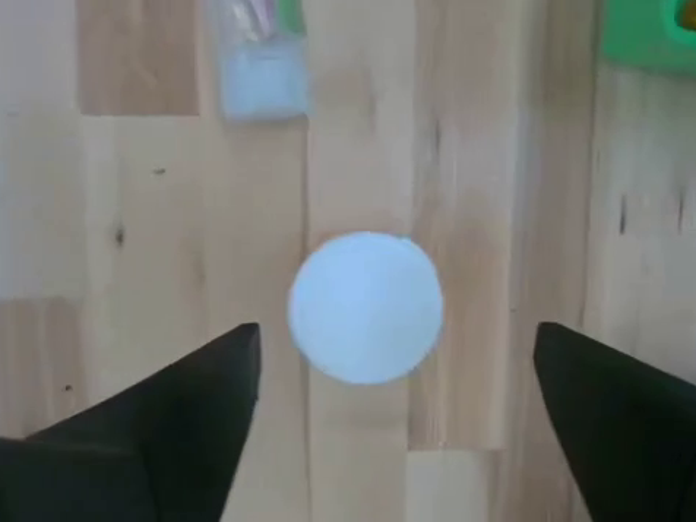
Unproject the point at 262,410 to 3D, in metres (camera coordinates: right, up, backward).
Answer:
(-0.037, -0.065, -0.204)

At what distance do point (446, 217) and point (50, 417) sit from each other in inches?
7.40

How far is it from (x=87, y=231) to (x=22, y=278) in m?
0.033

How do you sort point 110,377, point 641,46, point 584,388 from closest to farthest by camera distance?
1. point 584,388
2. point 641,46
3. point 110,377

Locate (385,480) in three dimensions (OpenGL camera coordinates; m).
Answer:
(0.017, -0.099, -0.211)

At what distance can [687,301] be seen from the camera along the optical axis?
20.7cm

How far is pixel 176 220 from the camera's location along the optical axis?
192 mm

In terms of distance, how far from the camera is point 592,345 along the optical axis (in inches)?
3.48

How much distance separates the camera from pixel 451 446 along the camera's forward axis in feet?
0.691

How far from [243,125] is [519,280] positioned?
0.132 m

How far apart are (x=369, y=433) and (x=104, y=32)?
196 mm

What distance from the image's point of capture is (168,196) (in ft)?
0.626

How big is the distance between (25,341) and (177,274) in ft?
0.228

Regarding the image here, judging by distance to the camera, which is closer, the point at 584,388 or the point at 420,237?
the point at 584,388

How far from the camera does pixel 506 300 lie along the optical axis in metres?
0.203

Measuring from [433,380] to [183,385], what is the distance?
0.150 meters

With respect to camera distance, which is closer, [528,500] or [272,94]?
[272,94]

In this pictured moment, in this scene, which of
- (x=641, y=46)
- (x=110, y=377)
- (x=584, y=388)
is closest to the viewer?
(x=584, y=388)

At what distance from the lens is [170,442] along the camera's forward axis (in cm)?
6.5

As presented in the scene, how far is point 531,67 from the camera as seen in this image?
0.191m

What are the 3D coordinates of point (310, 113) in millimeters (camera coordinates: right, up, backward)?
(-15, 59, -189)

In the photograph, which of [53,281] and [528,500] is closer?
[53,281]

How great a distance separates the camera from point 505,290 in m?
0.202
